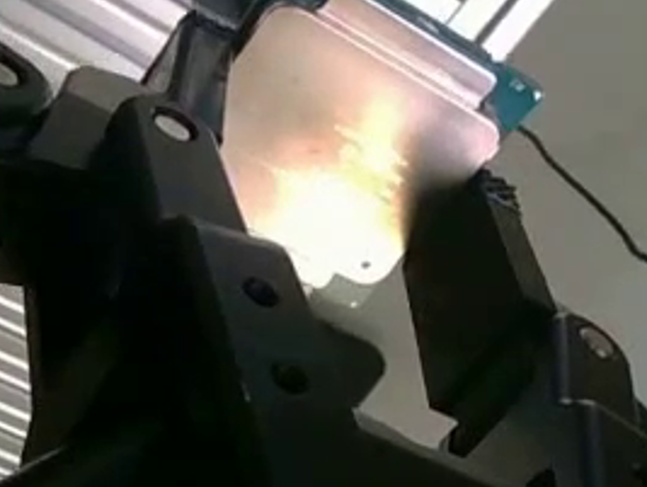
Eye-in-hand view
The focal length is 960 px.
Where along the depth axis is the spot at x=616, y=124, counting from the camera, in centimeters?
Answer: 145.3 cm
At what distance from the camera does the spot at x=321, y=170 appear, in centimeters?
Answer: 14.8 cm
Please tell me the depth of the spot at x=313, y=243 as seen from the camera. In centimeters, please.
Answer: 15.6 cm
